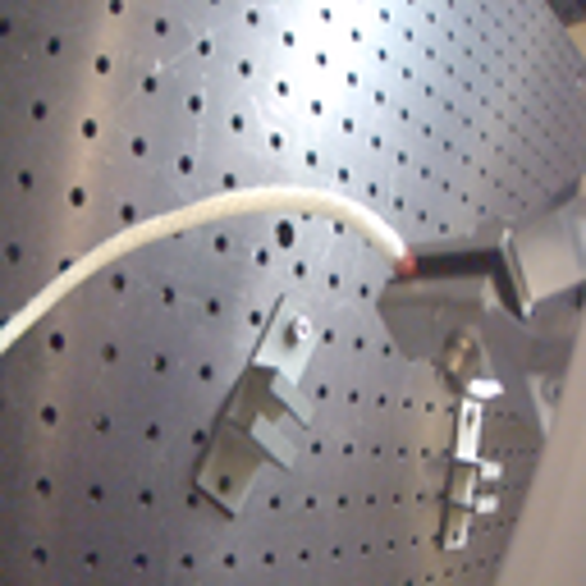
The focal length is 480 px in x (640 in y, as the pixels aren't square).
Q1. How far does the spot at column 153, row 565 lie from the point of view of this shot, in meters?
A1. 0.22

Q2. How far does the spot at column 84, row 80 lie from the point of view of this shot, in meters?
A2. 0.20

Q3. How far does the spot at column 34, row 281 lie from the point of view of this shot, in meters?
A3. 0.19

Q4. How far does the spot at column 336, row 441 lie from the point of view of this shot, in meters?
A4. 0.29

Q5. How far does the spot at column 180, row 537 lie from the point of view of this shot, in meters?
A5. 0.23

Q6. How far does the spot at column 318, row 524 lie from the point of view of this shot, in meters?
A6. 0.28

